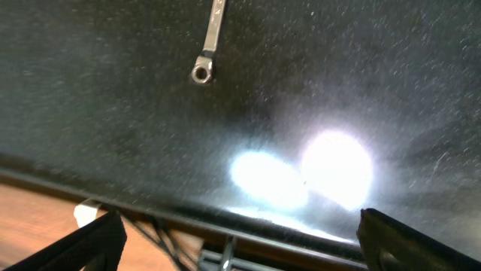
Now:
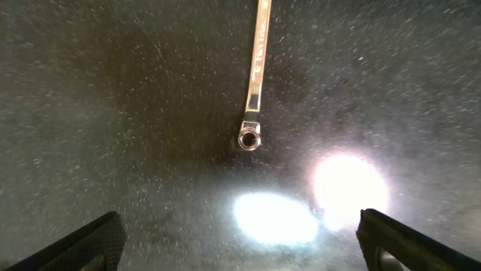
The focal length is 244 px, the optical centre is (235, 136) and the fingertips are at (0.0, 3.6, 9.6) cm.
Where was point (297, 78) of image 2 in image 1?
[253, 25]
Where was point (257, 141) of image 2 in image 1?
[207, 76]
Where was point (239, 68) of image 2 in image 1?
[203, 10]
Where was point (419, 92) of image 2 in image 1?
[359, 52]
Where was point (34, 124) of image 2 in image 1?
[25, 40]
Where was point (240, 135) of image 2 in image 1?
[194, 68]
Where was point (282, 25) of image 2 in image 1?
out of view
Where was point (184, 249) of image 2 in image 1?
[143, 162]
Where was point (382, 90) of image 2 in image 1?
[327, 46]
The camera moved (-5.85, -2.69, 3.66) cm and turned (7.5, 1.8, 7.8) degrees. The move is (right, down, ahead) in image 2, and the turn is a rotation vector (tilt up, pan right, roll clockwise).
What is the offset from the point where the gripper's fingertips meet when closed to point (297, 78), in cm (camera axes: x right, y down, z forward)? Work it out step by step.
Match in image 1: (253, 25)
Lens distortion: small
Without the rotation = (253, 25) rotated by (-7.5, -1.8, -7.8) degrees = (232, 61)
Disparity in x = 232 - 297 = -65 px
Pixels from centre = 232 - 235 = -3 px
Depth = (focal length · move right - pixels from centre · move ahead) / disparity = (244 · (-5.85) - (-3) · 3.66) / (-65) = (-1427.4 - (-10.98)) / (-65) = -1416.42 / (-65) = 21.8 cm
Right of the camera = (x - centre x) · depth / focal length = (297 - 235) · 21.8 / 244 = 5.5 cm
Down from the camera = (y - centre y) · depth / focal length = (78 - 136) · 21.8 / 244 = -5.2 cm
Offset = (right, down, depth) - fingertips = (5.5, -5.2, 21.8) - (0.0, 3.6, 9.6) = (5.5, -8.8, 12.2) cm
If I closed now, would that point be between the fingertips? no
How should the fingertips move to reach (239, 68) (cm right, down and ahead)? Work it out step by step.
Match in image 1: (203, 10)
Lens distortion: small
Without the rotation = (203, 10) rotated by (-7.5, -1.8, -7.8) degrees = (183, 53)
Disparity in x = 183 - 239 = -56 px
Pixels from centre = 183 - 235 = -52 px
Depth = (focal length · move right - pixels from centre · move ahead) / disparity = (244 · (-5.85) - (-52) · 3.66) / (-56) = (-1427.4 - (-190.32)) / (-56) = -1237.08 / (-56) = 22.1 cm
Right of the camera = (x - centre x) · depth / focal length = (239 - 235) · 22.1 / 244 = 0.4 cm
Down from the camera = (y - centre y) · depth / focal length = (68 - 136) · 22.1 / 244 = -6.2 cm
Offset = (right, down, depth) - fingertips = (0.4, -6.2, 22.1) - (0.0, 3.6, 9.6) = (0.4, -9.8, 12.5) cm
If I closed now, would that point be between the fingertips? no
